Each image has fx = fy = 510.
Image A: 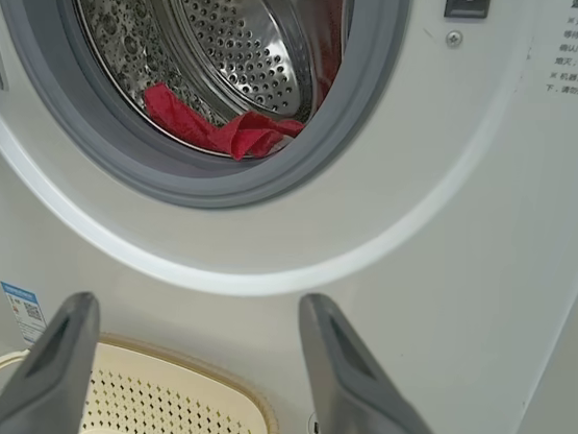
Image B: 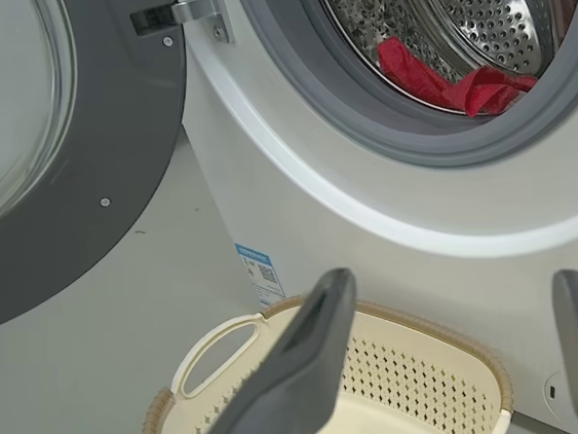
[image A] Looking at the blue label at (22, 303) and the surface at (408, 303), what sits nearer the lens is the surface at (408, 303).
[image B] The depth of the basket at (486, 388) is 15 in.
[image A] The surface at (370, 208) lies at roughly 14 in from the camera.
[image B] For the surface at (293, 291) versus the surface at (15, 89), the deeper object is the surface at (293, 291).
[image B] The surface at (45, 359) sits 30 in from the camera.
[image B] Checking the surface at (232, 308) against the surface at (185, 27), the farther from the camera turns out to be the surface at (232, 308).
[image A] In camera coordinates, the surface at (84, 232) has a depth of 18 in.
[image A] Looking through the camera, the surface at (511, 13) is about 11 in away.
